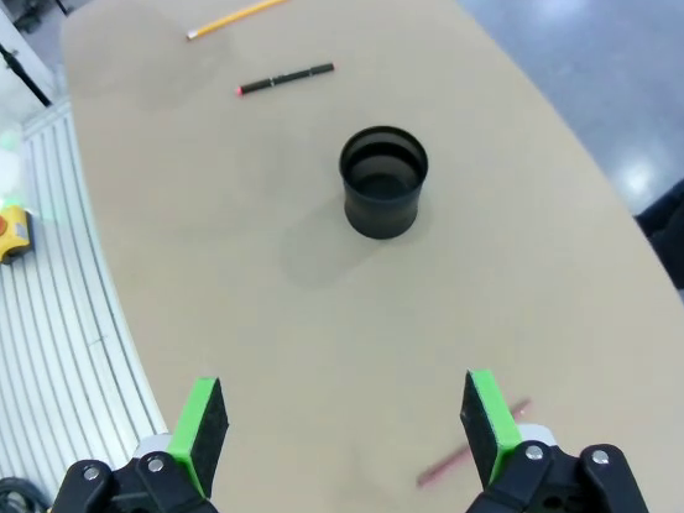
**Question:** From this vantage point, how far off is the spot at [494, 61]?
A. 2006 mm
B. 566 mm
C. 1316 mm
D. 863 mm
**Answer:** B

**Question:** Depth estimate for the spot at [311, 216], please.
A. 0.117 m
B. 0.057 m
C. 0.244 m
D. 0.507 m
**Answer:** D

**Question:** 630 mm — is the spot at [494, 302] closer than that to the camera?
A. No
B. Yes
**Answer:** B

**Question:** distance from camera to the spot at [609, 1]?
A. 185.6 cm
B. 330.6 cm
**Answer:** A

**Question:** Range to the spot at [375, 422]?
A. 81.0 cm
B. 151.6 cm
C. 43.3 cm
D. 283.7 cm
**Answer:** C

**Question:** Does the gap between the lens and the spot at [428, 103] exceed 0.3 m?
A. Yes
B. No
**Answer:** A

